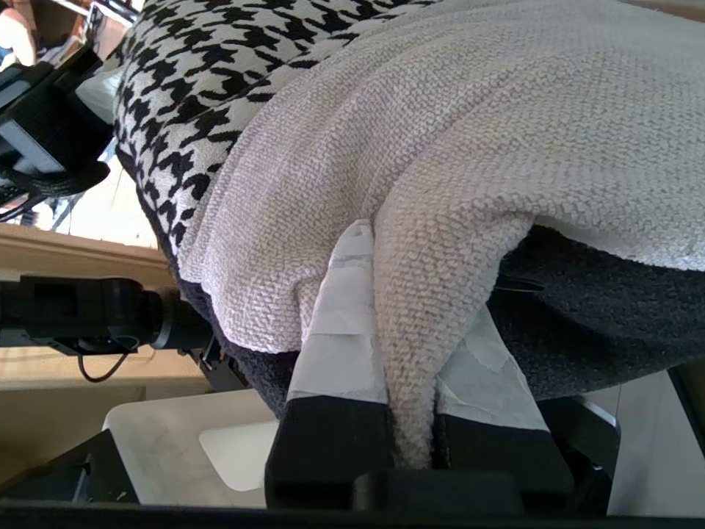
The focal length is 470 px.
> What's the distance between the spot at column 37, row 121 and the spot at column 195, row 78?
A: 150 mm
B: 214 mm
A
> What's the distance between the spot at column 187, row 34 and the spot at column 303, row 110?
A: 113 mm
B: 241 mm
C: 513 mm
A
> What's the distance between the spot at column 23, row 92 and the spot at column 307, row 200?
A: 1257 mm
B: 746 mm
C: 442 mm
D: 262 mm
D
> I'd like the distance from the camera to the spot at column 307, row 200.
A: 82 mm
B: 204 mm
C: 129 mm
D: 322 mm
C
